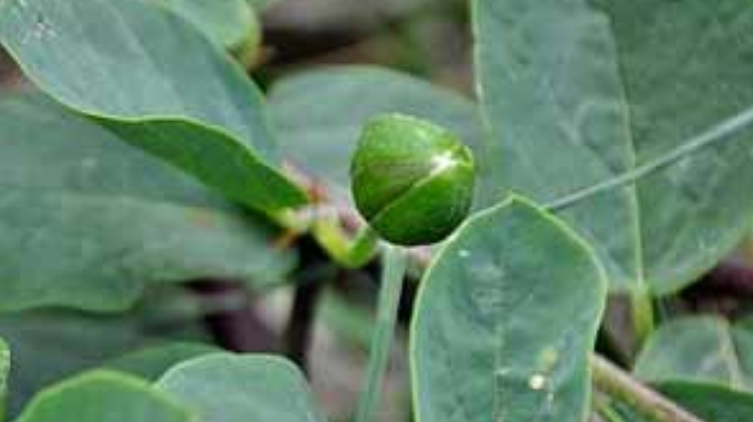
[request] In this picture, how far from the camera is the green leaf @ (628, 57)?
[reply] 10.8 inches
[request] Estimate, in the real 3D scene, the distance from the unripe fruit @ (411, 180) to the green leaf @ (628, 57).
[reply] 1.6 inches
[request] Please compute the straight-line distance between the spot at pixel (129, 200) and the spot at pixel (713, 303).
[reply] 2.4 inches
